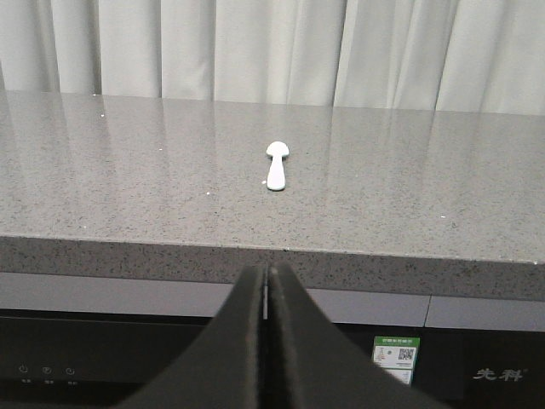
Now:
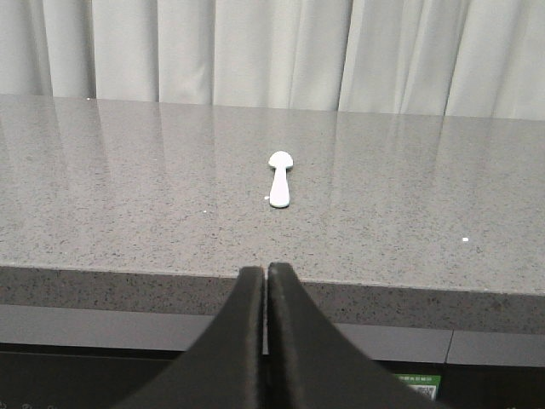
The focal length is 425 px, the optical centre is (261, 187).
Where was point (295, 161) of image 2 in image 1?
[291, 151]
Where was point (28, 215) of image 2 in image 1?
[47, 196]
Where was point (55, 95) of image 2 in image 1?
[63, 91]
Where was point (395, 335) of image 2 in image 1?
[378, 300]
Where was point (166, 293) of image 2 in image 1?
[174, 261]
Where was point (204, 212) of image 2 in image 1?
[207, 194]
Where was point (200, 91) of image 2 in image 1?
[201, 88]
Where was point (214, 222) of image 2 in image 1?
[216, 202]
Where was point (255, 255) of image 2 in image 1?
[253, 229]
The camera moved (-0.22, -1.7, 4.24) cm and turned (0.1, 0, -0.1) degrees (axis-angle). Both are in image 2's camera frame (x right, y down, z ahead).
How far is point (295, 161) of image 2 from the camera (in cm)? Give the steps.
Same point in image 1: (291, 151)
Lens distortion: small
Corrected for the turn = (291, 151) rotated by (-0.1, 0, 0.1) degrees = (291, 152)
Parallax in y = 152 - 161 = -9 px, too small to triangulate
Depth by eye ≈ 59.7 cm
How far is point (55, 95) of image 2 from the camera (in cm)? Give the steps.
Same point in image 1: (63, 91)
Lens distortion: small
Corrected for the turn = (63, 91) rotated by (-0.1, 0, 0.1) degrees = (63, 91)
Parallax in x = 63 - 55 = 8 px, too small to triangulate
Depth by eye ≈ 94.4 cm
